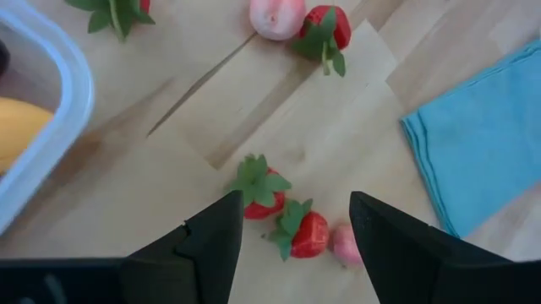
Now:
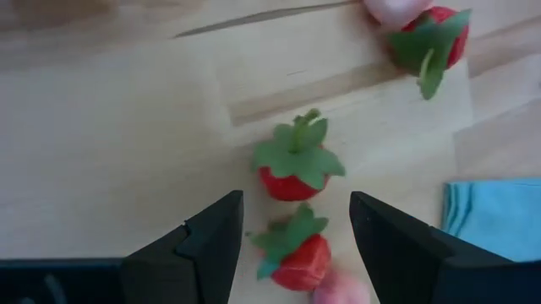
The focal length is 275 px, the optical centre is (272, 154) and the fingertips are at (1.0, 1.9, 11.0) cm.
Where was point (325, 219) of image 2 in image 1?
[309, 200]
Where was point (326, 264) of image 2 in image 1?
[325, 229]
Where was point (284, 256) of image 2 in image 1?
[292, 239]
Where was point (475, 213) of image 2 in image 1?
[431, 131]
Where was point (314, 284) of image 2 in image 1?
[322, 246]
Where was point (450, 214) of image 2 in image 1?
[414, 141]
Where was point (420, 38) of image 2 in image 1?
[312, 39]
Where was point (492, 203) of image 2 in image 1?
[443, 117]
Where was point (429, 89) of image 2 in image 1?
[340, 67]
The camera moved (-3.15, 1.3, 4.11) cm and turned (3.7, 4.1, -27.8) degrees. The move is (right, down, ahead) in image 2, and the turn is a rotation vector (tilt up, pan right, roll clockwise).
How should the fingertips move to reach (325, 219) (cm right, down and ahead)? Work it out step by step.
In image 1: (309, 200)
Lens distortion: small
With the camera's turn undone = (309, 200) rotated by (-3.7, -4.1, 27.8) degrees = (260, 225)
Shift in x = 260 − 325 = -65 px
Pixels from centre = 260 − 272 = -12 px
Depth = (focal length × move right − pixels from centre × move ahead) ÷ shift = (275 × (-3.15) − (-12) × 4.11) ÷ (-65) = (-866.25 − (-49.32)) ÷ (-65) = -816.93 ÷ (-65) = 12.6 cm
Right of the camera = (x − centre x) × depth ÷ focal length = (325 − 272) × 12.6 ÷ 275 = 2.4 cm
Down from the camera = (y − centre y) × depth ÷ focal length = (219 − 154) × 12.6 ÷ 275 = 3.0 cm
From the fingertips = (right, down, depth) − fingertips = (2.4, 3.0, 12.6) − (1.0, 1.9, 11.0) = (1.4, 1.1, 1.6) cm
Between the fingers? maybe
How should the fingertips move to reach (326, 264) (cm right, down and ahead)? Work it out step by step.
In image 1: (325, 229)
Lens distortion: small
With the camera's turn undone = (325, 229) rotated by (-3.7, -4.1, 27.8) degrees = (261, 259)
Shift in x = 261 − 326 = -65 px
Pixels from centre = 261 − 272 = -11 px
Depth = (focal length × move right − pixels from centre × move ahead) ÷ shift = (275 × (-3.15) − (-11) × 4.11) ÷ (-65) = (-866.25 − (-45.21)) ÷ (-65) = -821.04 ÷ (-65) = 12.6 cm
Right of the camera = (x − centre x) × depth ÷ focal length = (326 − 272) × 12.6 ÷ 275 = 2.5 cm
Down from the camera = (y − centre y) × depth ÷ focal length = (264 − 154) × 12.6 ÷ 275 = 5.0 cm
From the fingertips = (right, down, depth) − fingertips = (2.5, 5.0, 12.6) − (1.0, 1.9, 11.0) = (1.5, 3.1, 1.6) cm
Between the fingers? no
